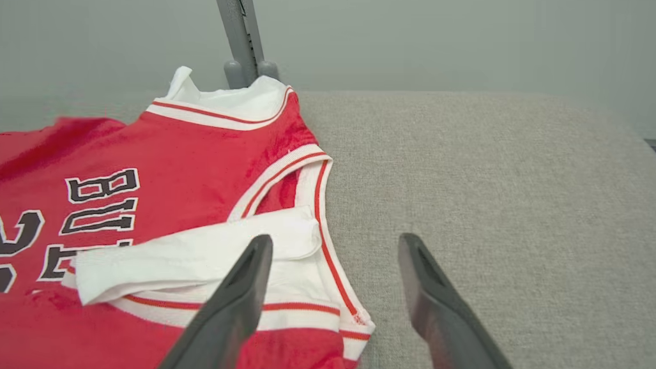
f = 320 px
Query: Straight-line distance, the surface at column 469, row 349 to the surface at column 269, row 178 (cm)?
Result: 19.2
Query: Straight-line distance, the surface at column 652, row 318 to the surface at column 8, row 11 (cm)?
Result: 103.7
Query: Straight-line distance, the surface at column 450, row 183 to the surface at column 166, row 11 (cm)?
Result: 63.0
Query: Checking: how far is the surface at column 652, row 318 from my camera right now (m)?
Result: 0.172
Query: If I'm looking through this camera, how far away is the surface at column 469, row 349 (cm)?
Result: 6.4
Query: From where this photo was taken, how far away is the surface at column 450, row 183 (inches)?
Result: 9.6
